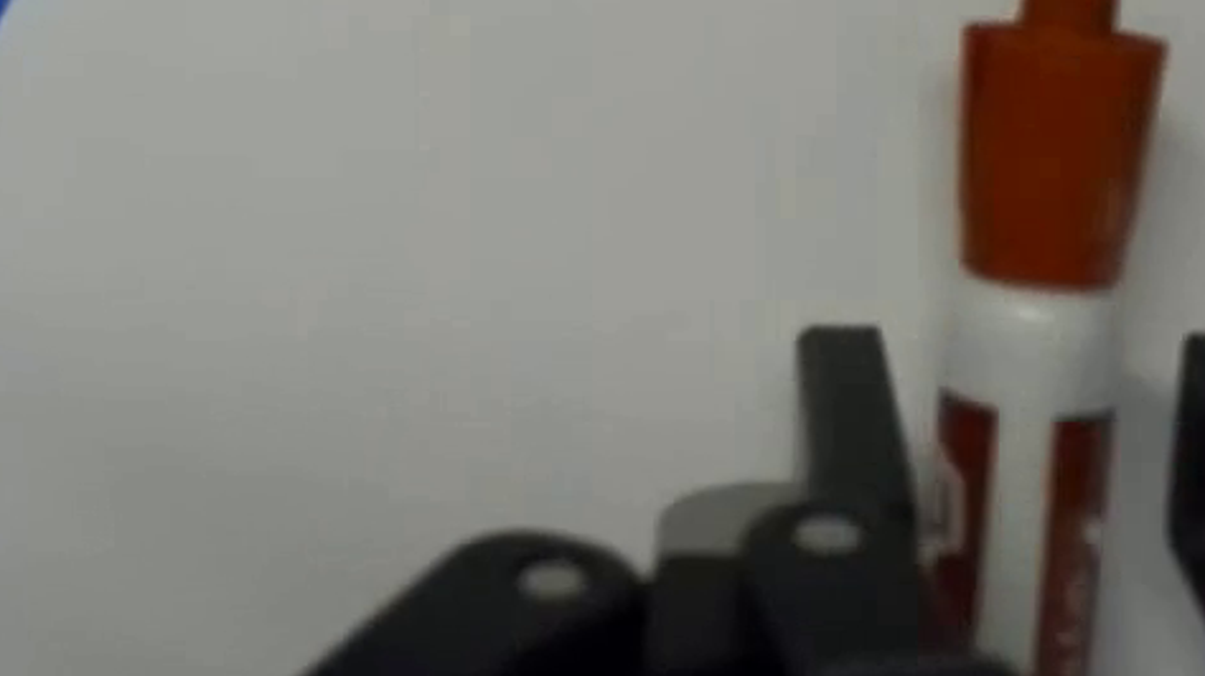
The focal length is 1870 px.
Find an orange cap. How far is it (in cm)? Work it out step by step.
Pixel: (1063, 77)
Opposite edges: (963, 126), (1148, 134)
Size in pixels = √((1148 − 963)² + (134 − 126)²) = 185 px
Actual size ≈ 1.6 cm
Depth = focal length × actual size / size in pixels = 1870 × 1.6 / 185 = 16.2 cm
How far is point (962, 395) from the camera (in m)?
0.175
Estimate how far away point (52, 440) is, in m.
0.203
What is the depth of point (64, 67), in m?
0.198
